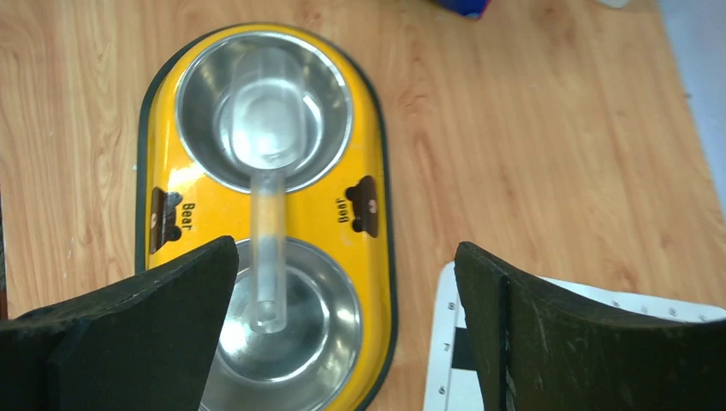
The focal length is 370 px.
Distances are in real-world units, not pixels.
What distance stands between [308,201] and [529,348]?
22.4cm

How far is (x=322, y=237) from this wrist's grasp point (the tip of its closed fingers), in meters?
0.14

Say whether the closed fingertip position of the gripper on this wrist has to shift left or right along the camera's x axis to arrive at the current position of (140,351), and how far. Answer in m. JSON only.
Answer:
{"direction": "left", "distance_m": 0.045}

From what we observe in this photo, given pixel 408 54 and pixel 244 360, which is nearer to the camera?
pixel 244 360

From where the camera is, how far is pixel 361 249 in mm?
292

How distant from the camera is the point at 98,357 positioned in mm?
72

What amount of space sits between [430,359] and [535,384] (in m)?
0.27

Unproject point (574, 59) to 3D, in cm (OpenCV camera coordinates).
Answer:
(24.7, -16.5, 41.6)

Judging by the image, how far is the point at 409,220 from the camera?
0.35 metres

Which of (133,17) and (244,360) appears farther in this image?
(133,17)

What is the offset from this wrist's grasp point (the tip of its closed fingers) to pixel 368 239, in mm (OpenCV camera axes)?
(13, 11, 147)

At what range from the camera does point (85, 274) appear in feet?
0.96

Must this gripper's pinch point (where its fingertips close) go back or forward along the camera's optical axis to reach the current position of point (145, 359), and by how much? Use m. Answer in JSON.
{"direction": "back", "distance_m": 0.062}

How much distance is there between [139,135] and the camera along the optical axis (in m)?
0.31

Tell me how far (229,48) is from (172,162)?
0.11 meters

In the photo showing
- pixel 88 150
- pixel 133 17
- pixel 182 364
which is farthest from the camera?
pixel 133 17

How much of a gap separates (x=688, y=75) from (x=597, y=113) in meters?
0.15

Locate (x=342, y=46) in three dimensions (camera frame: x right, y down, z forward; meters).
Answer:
(-0.016, -0.157, 0.366)

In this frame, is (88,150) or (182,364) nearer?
(182,364)

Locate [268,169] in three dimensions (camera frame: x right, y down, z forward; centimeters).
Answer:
(-7.9, -3.0, 31.9)

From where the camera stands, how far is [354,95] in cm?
31.2

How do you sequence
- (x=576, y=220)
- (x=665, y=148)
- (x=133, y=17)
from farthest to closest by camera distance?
(x=665, y=148), (x=576, y=220), (x=133, y=17)

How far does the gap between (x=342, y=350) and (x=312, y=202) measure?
119mm

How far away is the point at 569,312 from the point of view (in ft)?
0.24

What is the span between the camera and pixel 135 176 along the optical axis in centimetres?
31.2

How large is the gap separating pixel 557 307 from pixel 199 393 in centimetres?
10.7

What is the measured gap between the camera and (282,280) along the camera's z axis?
0.27m
